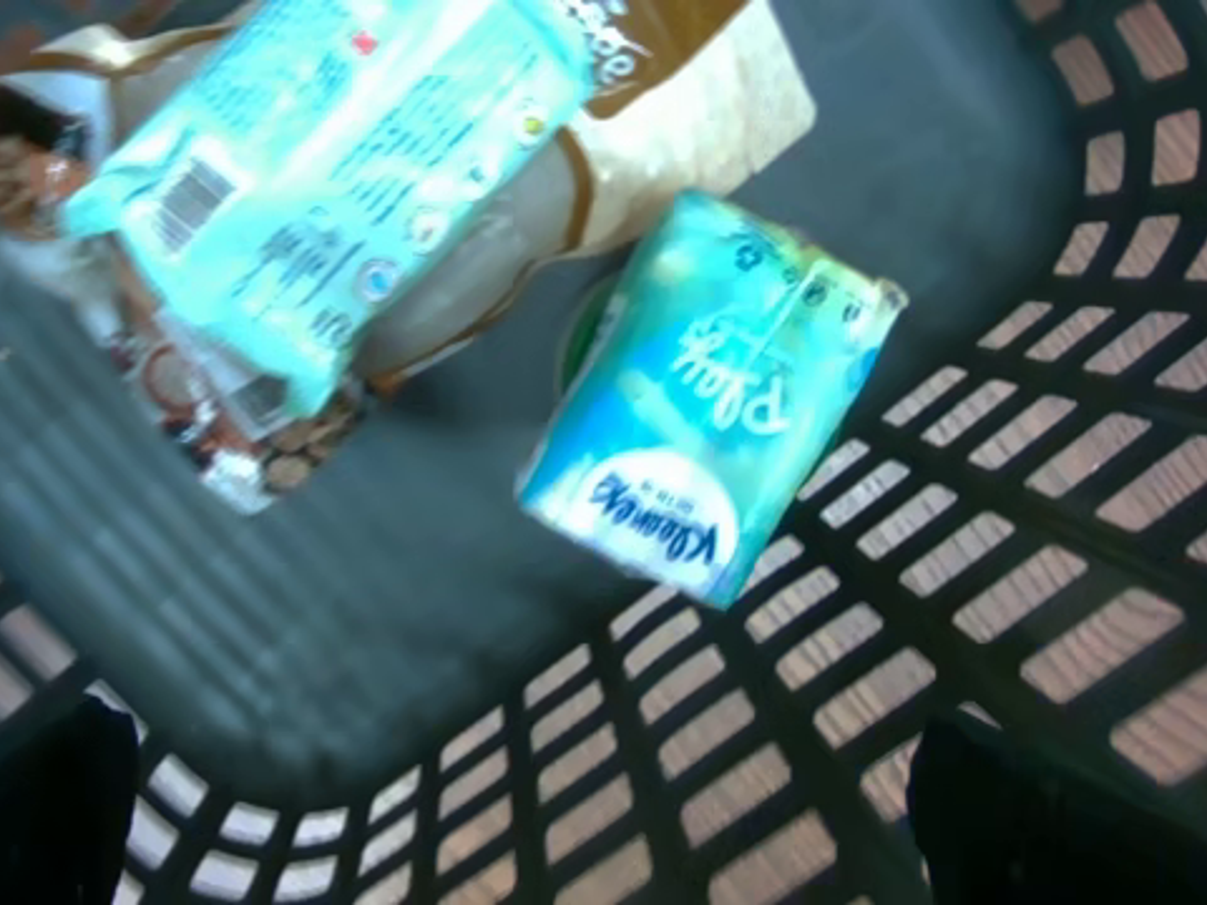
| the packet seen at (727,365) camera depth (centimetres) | 16.2 |
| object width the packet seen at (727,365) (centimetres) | 5.1 |
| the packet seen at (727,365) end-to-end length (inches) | 2.9 |
